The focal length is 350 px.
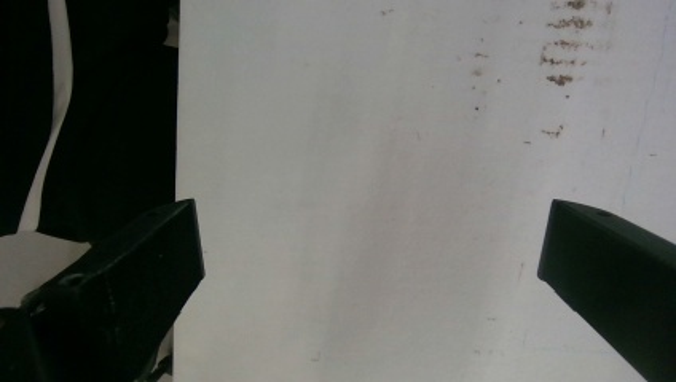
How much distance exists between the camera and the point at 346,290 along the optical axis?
0.778 feet

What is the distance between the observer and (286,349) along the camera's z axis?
0.794 feet

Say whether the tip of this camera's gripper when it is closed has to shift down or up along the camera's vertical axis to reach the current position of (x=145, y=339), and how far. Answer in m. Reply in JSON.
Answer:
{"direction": "down", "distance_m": 0.024}

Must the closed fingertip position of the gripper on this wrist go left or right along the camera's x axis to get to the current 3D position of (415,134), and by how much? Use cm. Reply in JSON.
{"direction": "right", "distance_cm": 4.1}

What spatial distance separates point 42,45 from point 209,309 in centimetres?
23.7

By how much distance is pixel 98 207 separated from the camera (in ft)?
1.026

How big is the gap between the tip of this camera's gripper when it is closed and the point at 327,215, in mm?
117

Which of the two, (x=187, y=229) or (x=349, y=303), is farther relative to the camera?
(x=349, y=303)

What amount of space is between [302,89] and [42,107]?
21.5 cm

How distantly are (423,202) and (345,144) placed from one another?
0.065 metres

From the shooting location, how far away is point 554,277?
0.091 m

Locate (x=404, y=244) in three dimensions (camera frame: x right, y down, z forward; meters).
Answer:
(0.045, 0.036, 0.234)

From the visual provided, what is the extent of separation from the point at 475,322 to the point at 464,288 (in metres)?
0.028

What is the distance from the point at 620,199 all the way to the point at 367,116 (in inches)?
7.23

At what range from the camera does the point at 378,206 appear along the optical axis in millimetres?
228

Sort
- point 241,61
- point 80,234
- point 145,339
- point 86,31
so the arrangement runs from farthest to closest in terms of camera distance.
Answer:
point 80,234 → point 86,31 → point 241,61 → point 145,339

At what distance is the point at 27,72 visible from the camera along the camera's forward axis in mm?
255

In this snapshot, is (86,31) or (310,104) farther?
(86,31)

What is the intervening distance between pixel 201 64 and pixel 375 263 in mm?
168

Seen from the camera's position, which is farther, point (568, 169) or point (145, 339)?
point (568, 169)

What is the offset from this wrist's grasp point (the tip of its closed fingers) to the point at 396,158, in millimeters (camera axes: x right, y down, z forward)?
(29, -27, 111)

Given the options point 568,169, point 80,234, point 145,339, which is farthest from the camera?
point 80,234

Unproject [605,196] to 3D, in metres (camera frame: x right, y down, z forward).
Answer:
(0.182, 0.004, 0.234)

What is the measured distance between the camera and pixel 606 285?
0.075m

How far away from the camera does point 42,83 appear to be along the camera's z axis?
0.867 feet

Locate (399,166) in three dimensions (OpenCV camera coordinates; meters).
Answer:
(0.040, -0.016, 0.224)

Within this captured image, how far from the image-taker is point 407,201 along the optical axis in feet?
0.750
